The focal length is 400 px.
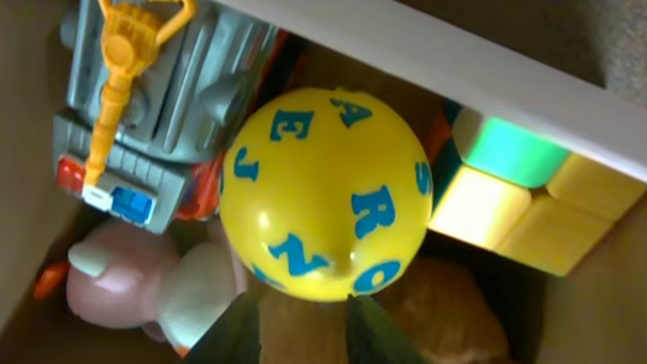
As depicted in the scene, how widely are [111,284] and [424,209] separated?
13.1 cm

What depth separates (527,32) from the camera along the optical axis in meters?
0.145

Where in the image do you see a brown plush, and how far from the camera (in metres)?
[446,316], 0.129 metres

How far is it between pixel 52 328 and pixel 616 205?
0.221 metres

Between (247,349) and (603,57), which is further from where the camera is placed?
(603,57)

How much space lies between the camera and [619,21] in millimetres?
140

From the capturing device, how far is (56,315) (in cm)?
17.7

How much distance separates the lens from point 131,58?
0.275 feet

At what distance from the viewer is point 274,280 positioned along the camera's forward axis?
0.354 ft

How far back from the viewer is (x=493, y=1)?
142 mm

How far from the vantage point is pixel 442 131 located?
0.441ft

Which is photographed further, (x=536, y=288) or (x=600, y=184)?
(x=536, y=288)

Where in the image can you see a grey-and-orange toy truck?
(150,58)

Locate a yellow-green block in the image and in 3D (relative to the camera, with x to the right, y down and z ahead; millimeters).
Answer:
(520, 193), at (57, 3, 118)

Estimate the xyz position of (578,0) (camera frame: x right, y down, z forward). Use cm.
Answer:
(8.8, -6.3, 13.9)

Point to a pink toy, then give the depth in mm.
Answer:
[125, 279], 165 mm

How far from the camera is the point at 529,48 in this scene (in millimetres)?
148

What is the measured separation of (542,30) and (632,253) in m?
0.081

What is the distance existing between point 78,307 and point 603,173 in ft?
0.651

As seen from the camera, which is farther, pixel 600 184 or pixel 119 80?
pixel 600 184

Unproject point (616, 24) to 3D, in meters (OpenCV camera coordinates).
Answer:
(0.102, -0.055, 0.141)
